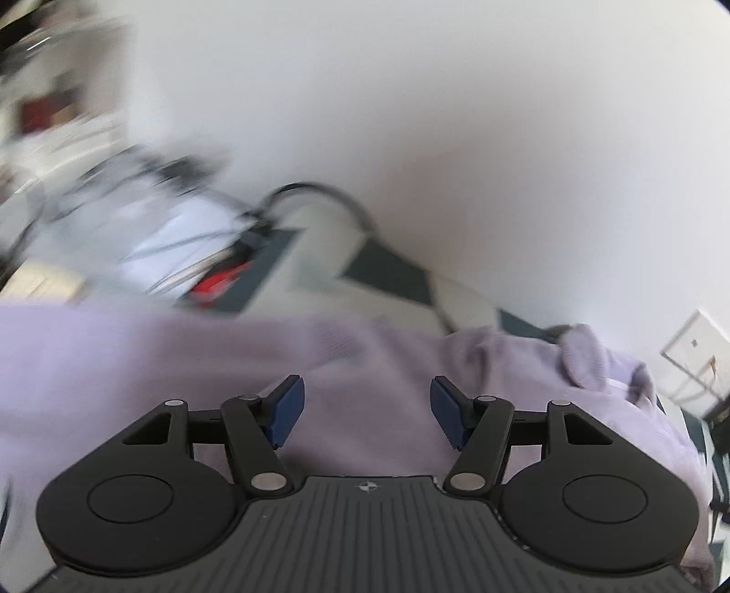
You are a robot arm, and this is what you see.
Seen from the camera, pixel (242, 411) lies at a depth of 9 centimeters.
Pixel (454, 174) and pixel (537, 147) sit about 10 centimeters from each other.
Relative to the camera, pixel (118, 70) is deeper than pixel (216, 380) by 10 centimeters.
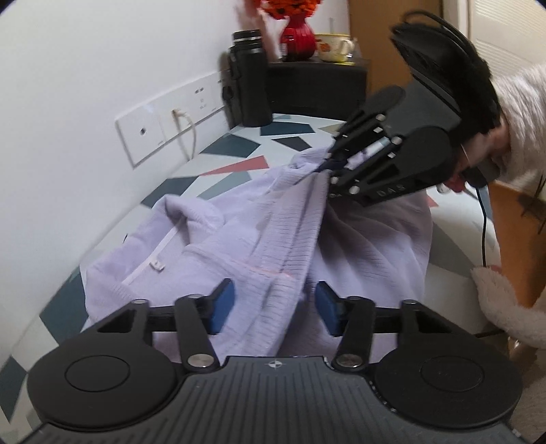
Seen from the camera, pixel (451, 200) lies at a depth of 34 centimeters.
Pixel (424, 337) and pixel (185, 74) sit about 56 centimeters from each other.
